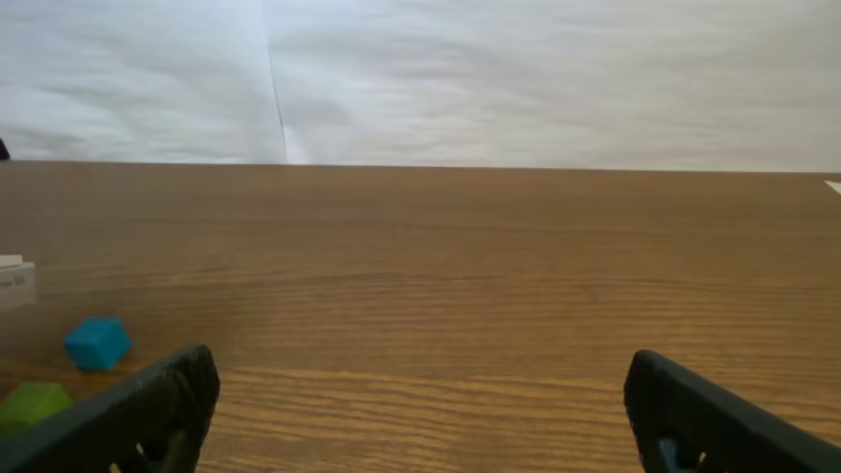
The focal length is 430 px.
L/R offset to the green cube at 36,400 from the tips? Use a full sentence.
The left/right gap between the gripper fingers and the green cube at 36,400 measures 23.9 cm left.

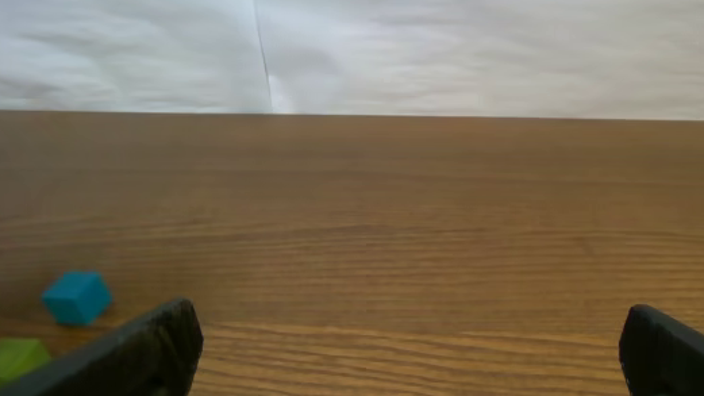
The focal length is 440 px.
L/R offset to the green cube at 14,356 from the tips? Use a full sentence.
The left/right gap between the gripper fingers and the green cube at 14,356 measures 23.9 cm left.

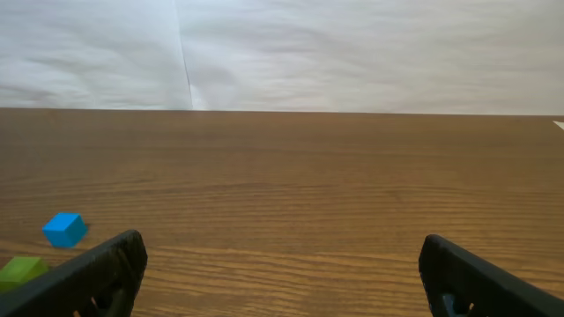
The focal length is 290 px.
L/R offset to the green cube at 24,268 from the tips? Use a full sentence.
The left/right gap between the gripper fingers and the green cube at 24,268 measures 24.2 cm left.

